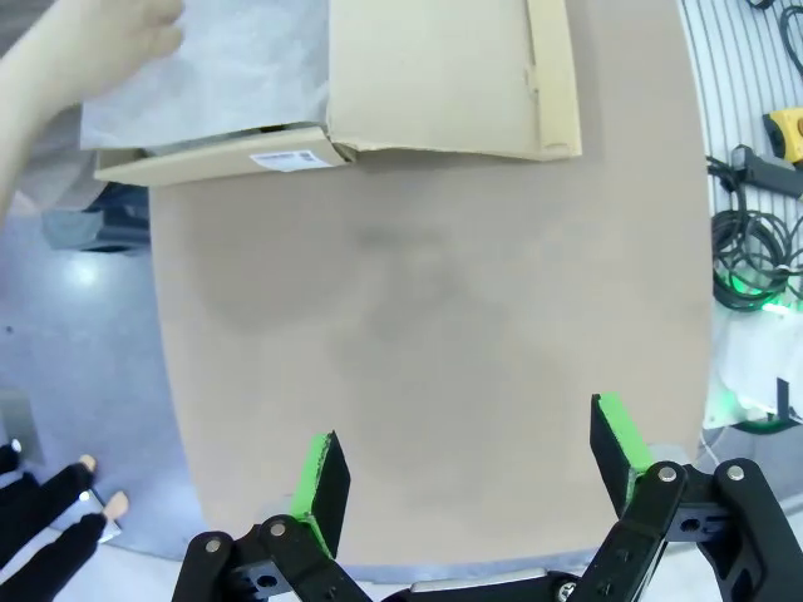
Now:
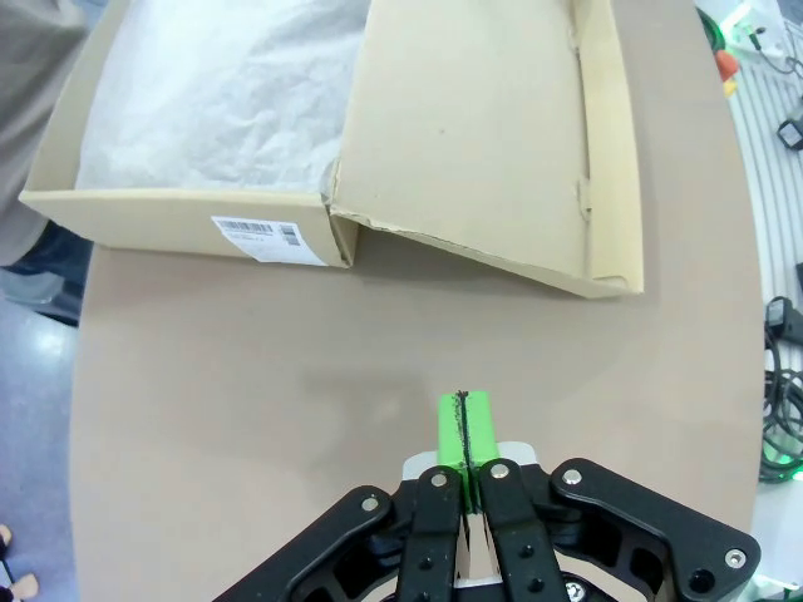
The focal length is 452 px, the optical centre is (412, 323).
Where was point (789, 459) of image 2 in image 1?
[758, 291]
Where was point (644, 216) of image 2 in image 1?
[587, 89]
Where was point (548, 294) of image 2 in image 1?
[509, 161]
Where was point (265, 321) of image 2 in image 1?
[298, 215]
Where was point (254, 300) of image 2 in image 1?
[287, 201]
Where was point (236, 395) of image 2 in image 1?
[287, 272]
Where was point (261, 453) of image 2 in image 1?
[312, 310]
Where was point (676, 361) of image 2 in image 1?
[623, 205]
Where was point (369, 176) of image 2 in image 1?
[353, 109]
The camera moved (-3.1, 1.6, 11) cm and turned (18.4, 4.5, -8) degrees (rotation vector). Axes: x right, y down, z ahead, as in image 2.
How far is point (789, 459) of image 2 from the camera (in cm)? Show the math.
In image 1: (758, 291)
Lens distortion: too large to triangulate
Estimated depth ≈ 38.3 cm
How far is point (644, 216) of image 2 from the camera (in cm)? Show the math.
In image 1: (587, 89)
Lens distortion: too large to triangulate
Estimated depth ≈ 33.5 cm
